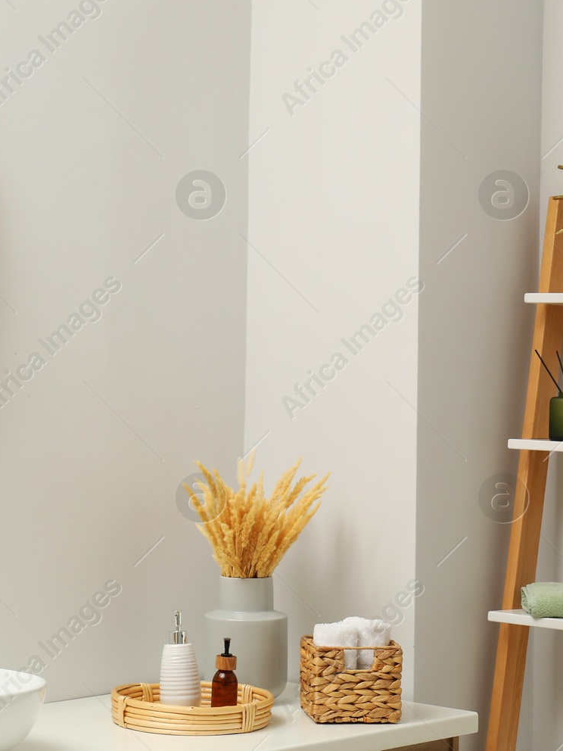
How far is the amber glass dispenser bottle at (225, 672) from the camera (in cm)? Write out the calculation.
Opposite edges: (226, 637), (223, 706)
Real span ≈ 10.8 cm
Span in pixels = √((226 - 223)² + (706 - 637)²) = 69 px
Focal length ≈ 2580 px
Distance from the camera = focal length · real span / span in pixels = 2580 · 10.8 / 69 = 403.8 cm
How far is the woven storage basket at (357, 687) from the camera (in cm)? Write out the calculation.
Opposite edges: (299, 678), (401, 678)
Real span ≈ 15.9 cm
Span in pixels = 401 - 299 = 102 px
Distance from the camera = focal length · real span / span in pixels = 2580 · 15.9 / 102 = 402.2 cm
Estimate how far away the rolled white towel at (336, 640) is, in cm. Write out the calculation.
Opposite edges: (345, 622), (345, 668)
Real span ≈ 7.3 cm
Span in pixels = 668 - 622 = 46 px
Distance from the camera = focal length · real span / span in pixels = 2580 · 7.3 / 46 = 409.4 cm
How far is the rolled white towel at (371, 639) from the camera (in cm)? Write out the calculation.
Opposite edges: (366, 618), (366, 669)
Real span ≈ 8.0 cm
Span in pixels = 669 - 618 = 51 px
Distance from the camera = focal length · real span / span in pixels = 2580 · 8.0 / 51 = 404.7 cm
